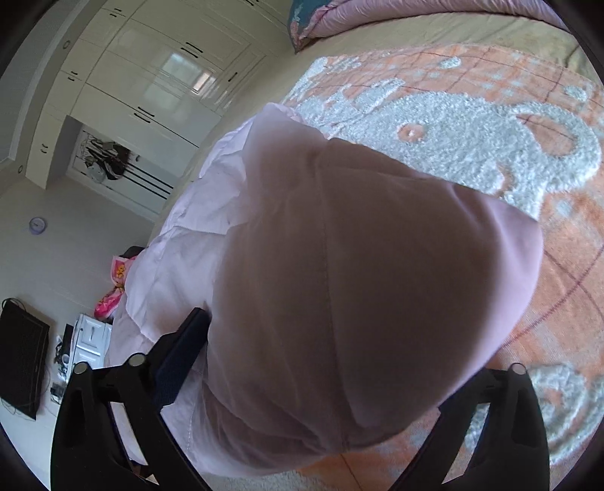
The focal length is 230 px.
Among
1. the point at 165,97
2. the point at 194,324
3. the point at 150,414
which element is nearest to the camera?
the point at 150,414

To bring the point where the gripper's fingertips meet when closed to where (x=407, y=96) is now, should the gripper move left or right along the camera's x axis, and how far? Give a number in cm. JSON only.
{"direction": "right", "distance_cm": 9.6}

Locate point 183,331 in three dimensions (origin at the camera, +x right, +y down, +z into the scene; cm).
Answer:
(-5.1, 3.6, 8.7)

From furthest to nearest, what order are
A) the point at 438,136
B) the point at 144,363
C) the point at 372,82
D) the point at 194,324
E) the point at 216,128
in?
1. the point at 216,128
2. the point at 372,82
3. the point at 438,136
4. the point at 194,324
5. the point at 144,363

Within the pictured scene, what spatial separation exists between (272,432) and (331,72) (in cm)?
44.8

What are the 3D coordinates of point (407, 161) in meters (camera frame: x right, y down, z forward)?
(0.072, -0.058, 0.136)

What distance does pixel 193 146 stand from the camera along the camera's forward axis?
207.0cm

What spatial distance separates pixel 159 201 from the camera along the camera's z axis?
2.782 m

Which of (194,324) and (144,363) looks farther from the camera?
(194,324)

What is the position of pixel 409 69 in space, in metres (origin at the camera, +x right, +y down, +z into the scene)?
(0.117, -0.193, 0.174)

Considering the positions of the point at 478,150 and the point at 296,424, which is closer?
the point at 296,424

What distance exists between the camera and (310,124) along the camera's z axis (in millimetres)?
262

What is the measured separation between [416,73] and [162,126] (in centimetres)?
247.7

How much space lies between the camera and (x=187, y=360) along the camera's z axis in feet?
0.268

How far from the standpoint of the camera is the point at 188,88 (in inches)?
65.78

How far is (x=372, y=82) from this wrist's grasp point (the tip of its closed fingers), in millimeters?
259

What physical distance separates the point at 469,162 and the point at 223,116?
4.791 feet

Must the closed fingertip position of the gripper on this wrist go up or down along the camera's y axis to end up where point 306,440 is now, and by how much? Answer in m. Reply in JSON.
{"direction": "down", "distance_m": 0.035}

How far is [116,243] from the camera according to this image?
2107mm

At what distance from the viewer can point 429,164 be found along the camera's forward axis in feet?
0.399

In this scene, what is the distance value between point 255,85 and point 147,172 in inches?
89.66

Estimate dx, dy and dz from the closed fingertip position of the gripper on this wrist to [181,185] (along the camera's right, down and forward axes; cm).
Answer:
(-62.2, -36.4, 93.3)

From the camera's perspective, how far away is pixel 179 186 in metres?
1.134

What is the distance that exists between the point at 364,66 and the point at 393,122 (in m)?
0.174

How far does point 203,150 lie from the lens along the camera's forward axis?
1.021 m

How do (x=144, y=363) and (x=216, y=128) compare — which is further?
(x=216, y=128)

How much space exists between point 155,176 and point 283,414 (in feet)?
10.678
